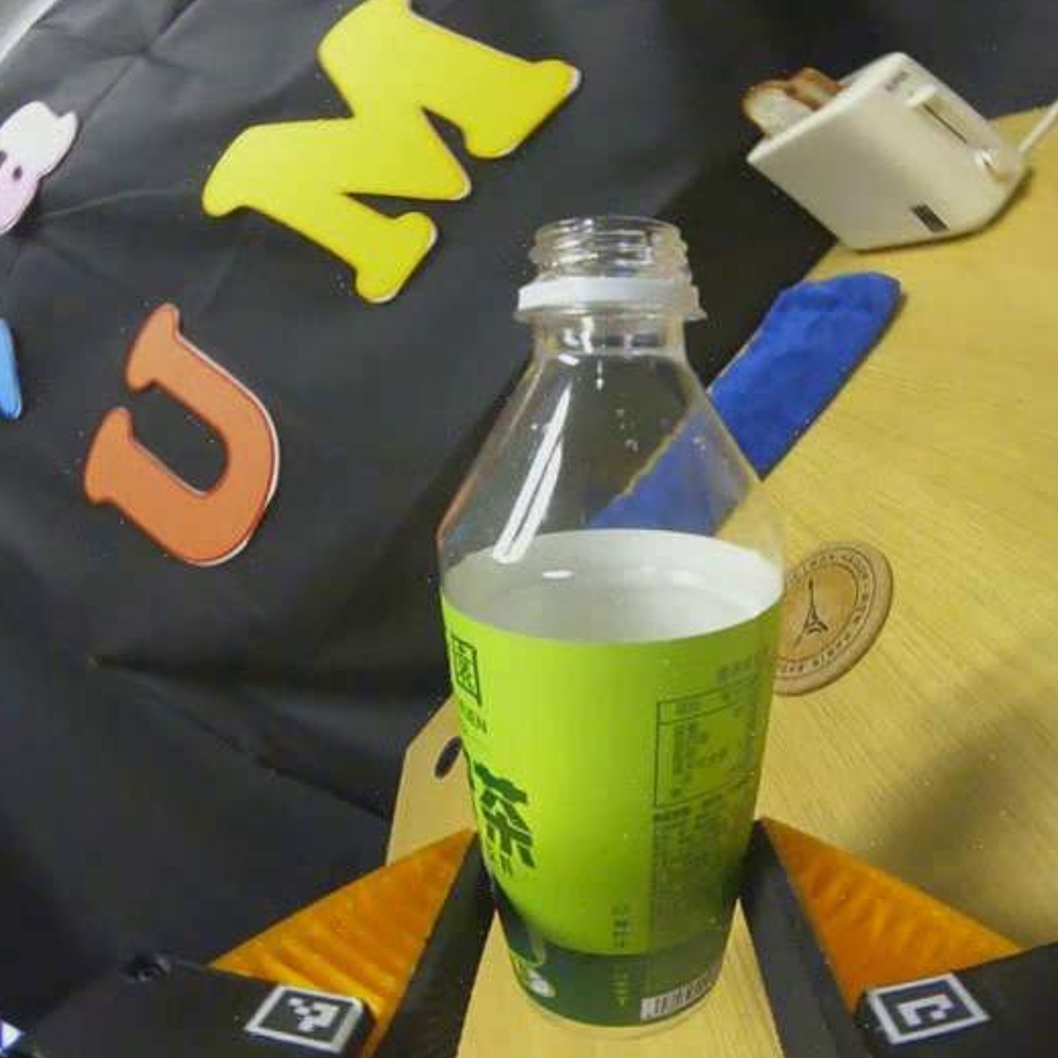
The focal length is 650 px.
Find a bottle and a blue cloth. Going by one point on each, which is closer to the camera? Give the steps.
Bottle: at (612, 529), depth ≈ 9.1 cm
Blue cloth: at (820, 329), depth ≈ 48.0 cm
Compare the depths: 9.1 < 48.0
Answer: bottle
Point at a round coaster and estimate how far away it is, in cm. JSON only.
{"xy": [838, 594], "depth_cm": 31.5}
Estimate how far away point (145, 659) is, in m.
0.720
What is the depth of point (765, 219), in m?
0.531
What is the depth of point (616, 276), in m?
0.091
